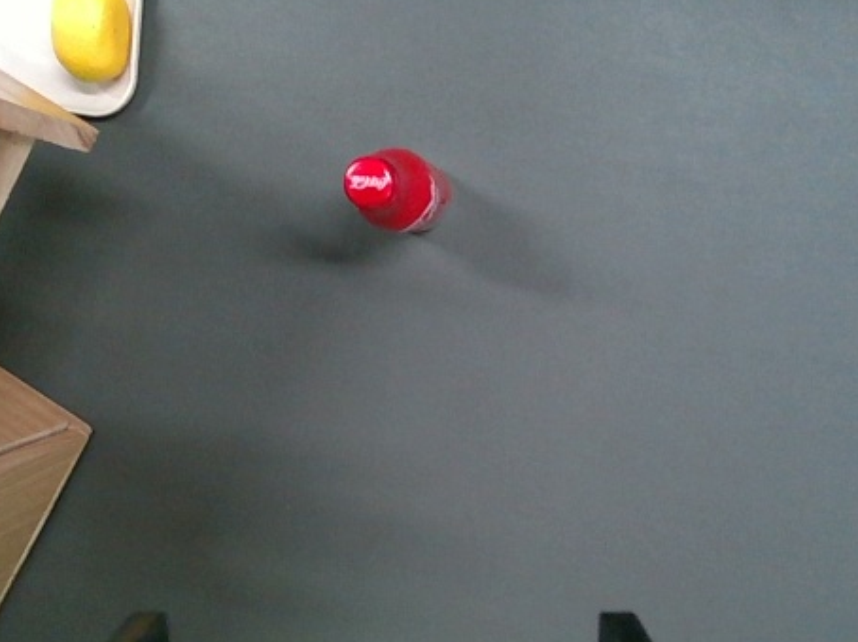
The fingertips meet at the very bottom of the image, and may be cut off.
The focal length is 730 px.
Question: How far would my fingertips travel in a straight line to get to the red bottle in centimeters?
Answer: About 28.1cm

